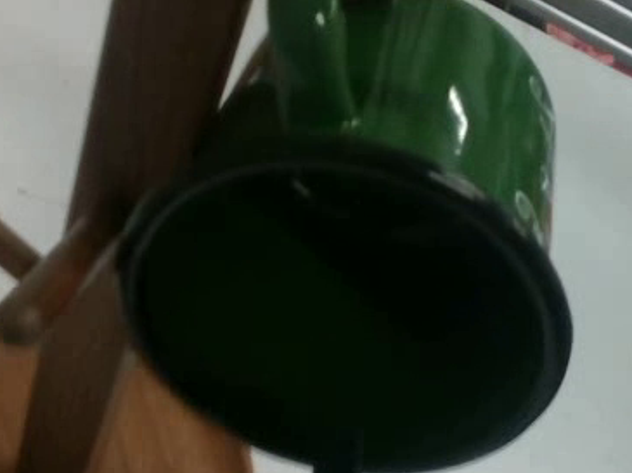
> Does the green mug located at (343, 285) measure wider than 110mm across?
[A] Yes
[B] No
B
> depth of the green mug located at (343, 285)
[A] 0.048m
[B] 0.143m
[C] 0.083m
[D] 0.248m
D
